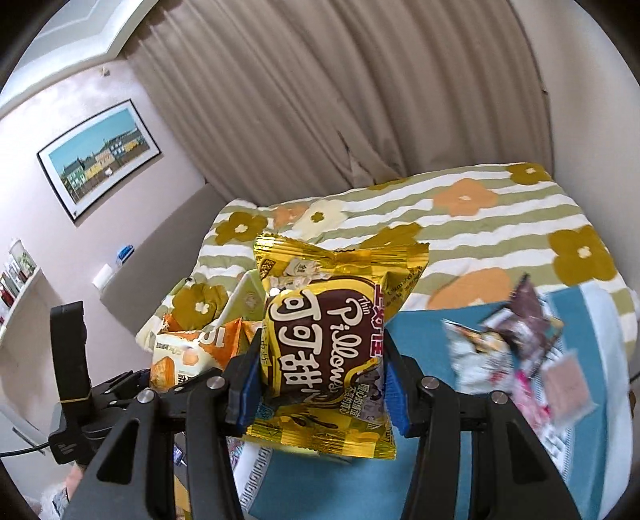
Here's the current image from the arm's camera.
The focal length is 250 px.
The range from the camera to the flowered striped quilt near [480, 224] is 0.71 meters.
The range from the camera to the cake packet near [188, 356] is 0.19 meters.
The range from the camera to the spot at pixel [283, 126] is 1.19 meters.
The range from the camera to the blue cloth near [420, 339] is 0.36 meters.
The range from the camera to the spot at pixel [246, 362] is 0.09 meters.
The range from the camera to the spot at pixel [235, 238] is 1.21 meters.
